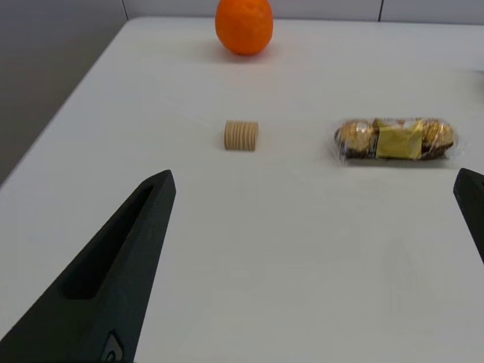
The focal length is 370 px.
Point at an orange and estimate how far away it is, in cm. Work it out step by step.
Location: (244, 22)
Edge pixels: (215, 22), (272, 22)
Span in pixels = 272 - 215 = 57 px
Physical span: about 7.2 cm
Depth = focal length * physical span / span in pixels = 370 * 7.2 / 57 = 46.7 cm
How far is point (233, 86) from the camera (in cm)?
44.7
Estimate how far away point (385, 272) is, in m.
0.273
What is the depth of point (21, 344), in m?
0.064
